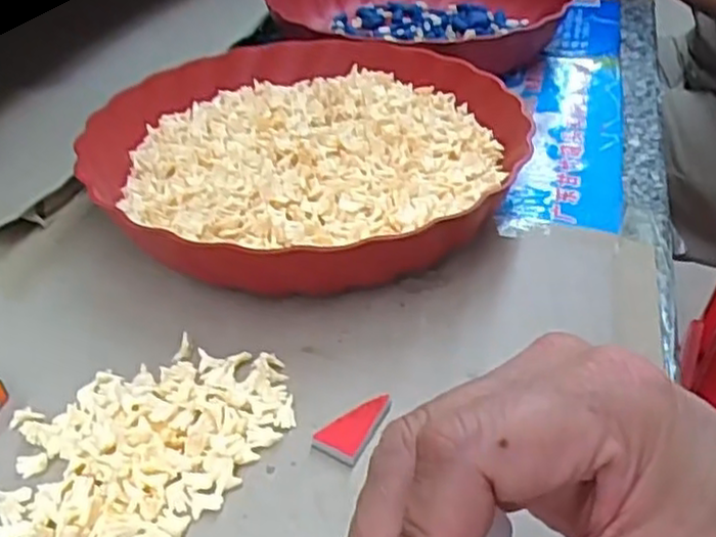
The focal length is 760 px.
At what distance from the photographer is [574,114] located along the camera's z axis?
0.535 metres

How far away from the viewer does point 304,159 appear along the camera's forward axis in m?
0.434

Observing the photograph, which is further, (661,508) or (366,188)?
(366,188)

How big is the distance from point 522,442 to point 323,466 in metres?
0.148

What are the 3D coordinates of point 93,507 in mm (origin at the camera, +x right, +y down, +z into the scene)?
(-95, 86, 273)

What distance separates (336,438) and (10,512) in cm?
12.3

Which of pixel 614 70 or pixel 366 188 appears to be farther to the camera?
pixel 614 70

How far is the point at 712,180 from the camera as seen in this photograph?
0.788m

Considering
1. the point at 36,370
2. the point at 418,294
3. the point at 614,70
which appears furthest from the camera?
the point at 614,70

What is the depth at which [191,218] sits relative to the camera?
39.3cm

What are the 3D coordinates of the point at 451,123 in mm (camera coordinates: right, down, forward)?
(57, -89, 466)

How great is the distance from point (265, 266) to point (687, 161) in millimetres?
603

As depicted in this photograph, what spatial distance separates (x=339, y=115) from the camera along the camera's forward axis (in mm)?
472

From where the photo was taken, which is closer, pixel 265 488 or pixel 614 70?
pixel 265 488

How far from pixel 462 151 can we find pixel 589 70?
215mm

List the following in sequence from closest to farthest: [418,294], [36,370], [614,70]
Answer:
[36,370] < [418,294] < [614,70]

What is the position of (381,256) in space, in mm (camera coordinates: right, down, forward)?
(10, -6, 343)

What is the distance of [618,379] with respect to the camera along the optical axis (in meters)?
0.170

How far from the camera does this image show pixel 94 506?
0.895ft

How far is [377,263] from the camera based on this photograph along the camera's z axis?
0.348 meters

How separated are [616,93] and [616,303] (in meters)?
0.232

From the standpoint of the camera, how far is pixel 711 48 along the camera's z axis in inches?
32.40

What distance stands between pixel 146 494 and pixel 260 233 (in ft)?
0.500
